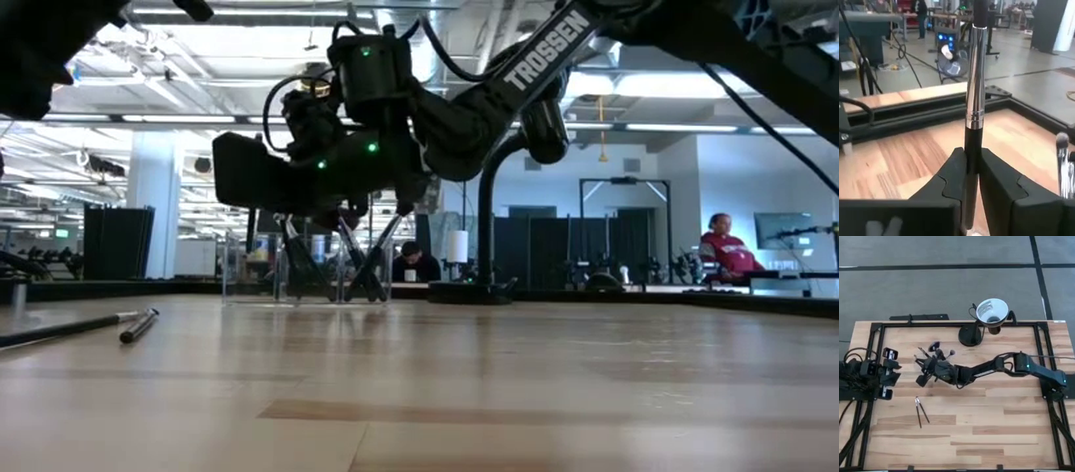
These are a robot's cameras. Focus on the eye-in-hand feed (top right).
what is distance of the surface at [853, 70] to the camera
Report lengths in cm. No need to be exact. about 293 centimeters
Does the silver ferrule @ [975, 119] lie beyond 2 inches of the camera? yes
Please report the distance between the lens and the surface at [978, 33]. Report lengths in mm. about 80 millimeters
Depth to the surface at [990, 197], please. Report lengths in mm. about 79 millimeters
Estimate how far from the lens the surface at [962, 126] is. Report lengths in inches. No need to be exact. about 14 inches
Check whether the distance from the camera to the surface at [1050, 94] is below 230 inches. yes
